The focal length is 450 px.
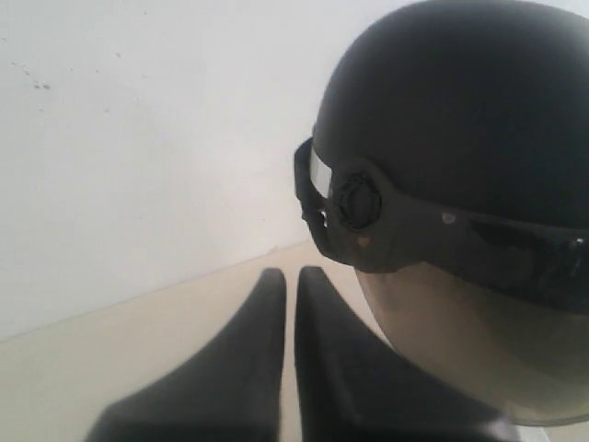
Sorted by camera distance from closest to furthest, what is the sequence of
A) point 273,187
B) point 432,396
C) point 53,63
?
point 432,396 → point 53,63 → point 273,187

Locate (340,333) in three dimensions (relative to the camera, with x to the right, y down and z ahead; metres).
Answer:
(0.009, 0.024, 0.082)

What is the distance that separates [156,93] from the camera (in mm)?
640

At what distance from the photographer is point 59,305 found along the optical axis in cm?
70.4

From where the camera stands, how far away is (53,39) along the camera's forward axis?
558 mm

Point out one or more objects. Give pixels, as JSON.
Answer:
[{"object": "helmet", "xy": [460, 121]}]

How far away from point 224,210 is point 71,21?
1.144 ft

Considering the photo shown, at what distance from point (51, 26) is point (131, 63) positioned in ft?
0.321

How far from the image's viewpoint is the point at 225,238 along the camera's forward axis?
790 millimetres

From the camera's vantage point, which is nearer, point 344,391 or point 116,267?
point 344,391

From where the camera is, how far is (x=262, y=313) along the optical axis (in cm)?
8.9

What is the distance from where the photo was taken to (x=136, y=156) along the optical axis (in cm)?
66.6

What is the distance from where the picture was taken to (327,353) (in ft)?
0.246

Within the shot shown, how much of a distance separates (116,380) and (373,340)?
1.938ft

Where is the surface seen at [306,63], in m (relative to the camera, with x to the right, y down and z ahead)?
(0.022, -0.217, 0.714)

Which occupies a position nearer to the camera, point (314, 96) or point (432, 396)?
point (432, 396)

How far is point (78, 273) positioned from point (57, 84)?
0.285 m

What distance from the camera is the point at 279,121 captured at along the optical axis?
2.430 feet
